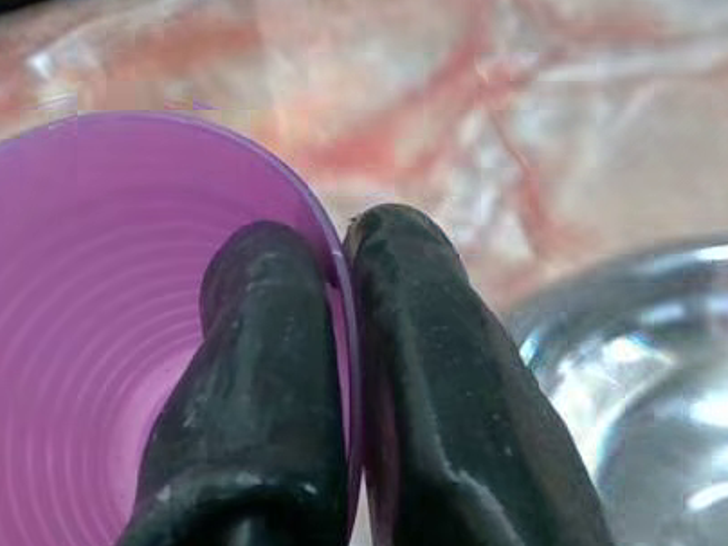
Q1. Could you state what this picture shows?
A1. The picture shows a black two-fingered gripper at the rim of a purple cup, with a shiny metallic object nearby on a pale surface with reddish streaks.

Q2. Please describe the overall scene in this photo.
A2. Two black gripper fingers extend from the bottom of the view and straddle the rim of a translucent purple cup on the left. A shiny silver object with a curved rim is partly visible on the right. Both objects are set against a pale surface marked with reddish, marble-like streaks.

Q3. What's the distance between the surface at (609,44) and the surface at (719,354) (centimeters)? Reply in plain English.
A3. Around 30.6 centimetres.

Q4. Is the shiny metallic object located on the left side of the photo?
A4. No, the shiny metallic object is on the right side of the photo.

